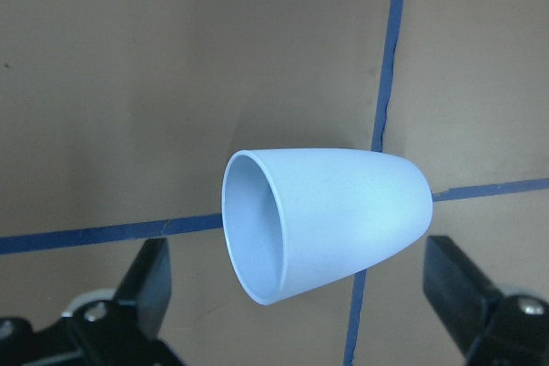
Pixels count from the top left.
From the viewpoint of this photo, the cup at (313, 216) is 19.5 cm away.
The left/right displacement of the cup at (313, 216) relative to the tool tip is 1.0 cm to the right.
